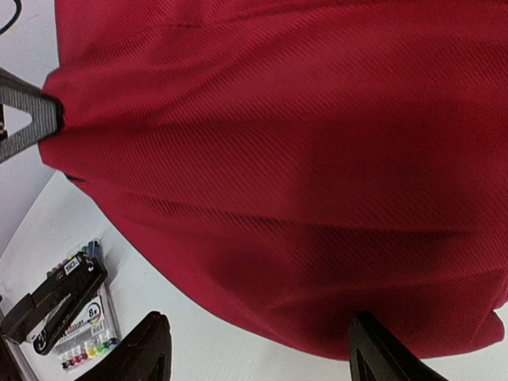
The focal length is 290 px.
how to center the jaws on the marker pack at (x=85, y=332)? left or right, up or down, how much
left by 20.2 centimeters, then down by 17.6 centimeters
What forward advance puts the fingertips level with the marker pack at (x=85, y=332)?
8.9 centimeters
